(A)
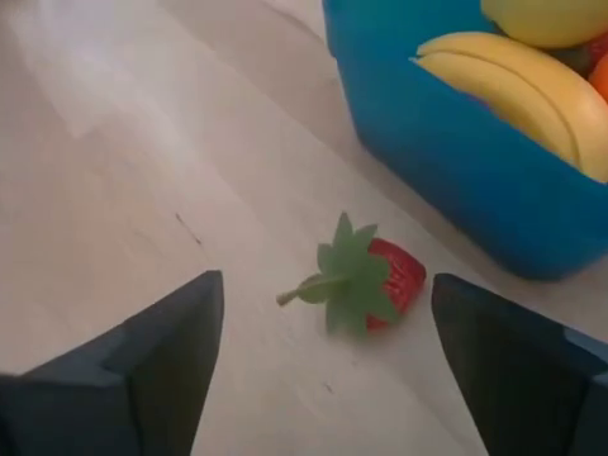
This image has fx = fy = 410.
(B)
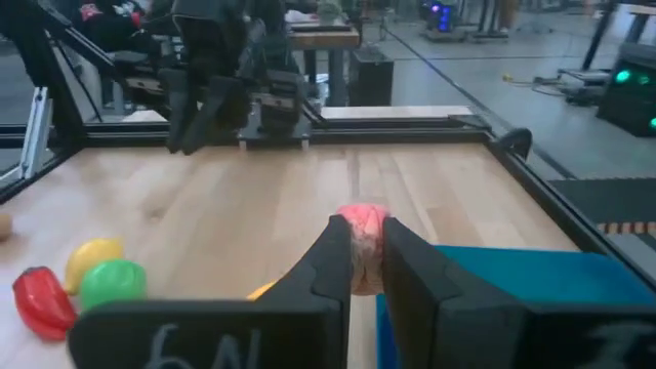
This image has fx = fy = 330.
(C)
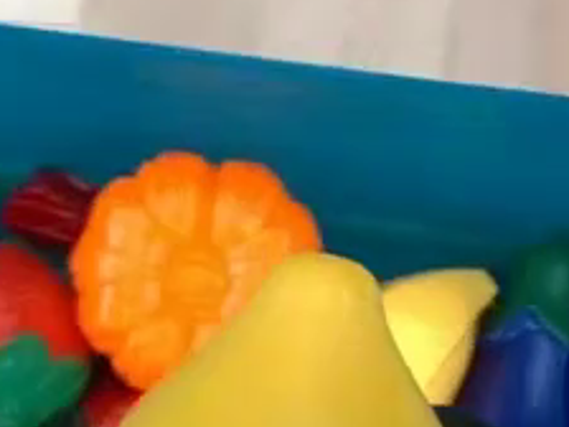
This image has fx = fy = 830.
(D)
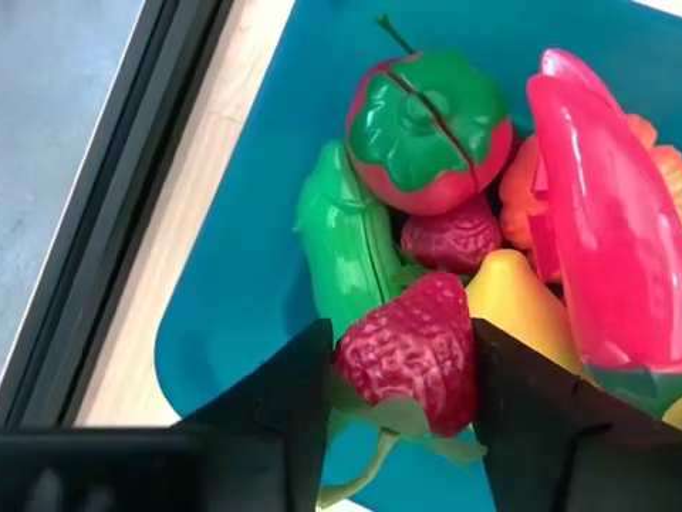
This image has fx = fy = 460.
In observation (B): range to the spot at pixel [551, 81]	132.6 inches
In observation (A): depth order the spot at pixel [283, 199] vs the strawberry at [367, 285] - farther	the spot at pixel [283, 199]
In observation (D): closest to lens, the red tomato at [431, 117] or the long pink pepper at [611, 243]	the long pink pepper
